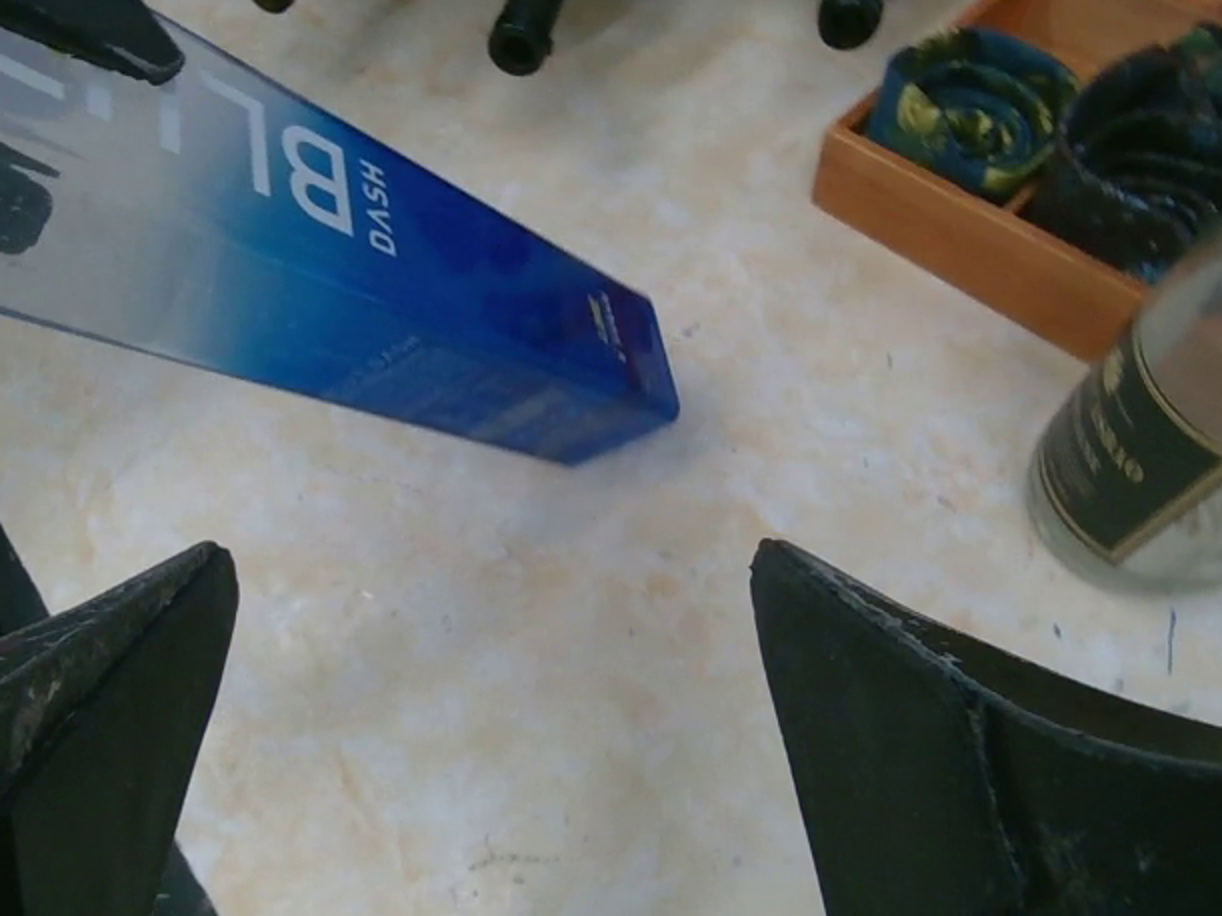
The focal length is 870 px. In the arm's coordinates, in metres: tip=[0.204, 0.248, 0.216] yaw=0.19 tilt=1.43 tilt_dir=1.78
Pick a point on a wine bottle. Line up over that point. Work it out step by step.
Wine bottle: pixel (1197, 467)
Where the gripper would land: (575, 789)
Offset right in the image ~ 0.194 m
Offset up in the image ~ 0.068 m
Image right, in the arm's axes = (cos(yaw), sin(yaw)) = (cos(0.19), sin(0.19)) = (0.982, 0.189)
Image up, in the arm's axes = (-sin(yaw), cos(yaw)) = (-0.189, 0.982)
Move = offset right * image right + offset up * image up = 0.194 * (0.982, 0.189) + 0.068 * (-0.189, 0.982) = (0.178, 0.103) m
New position = tip + move = (0.204, 0.248) + (0.178, 0.103) = (0.382, 0.351) m
Length of the move = sqrt(0.178**2 + 0.103**2) = 0.206 m
Lined up to begin with (within 0.02 m)? 0.206 >= 0.02, so no
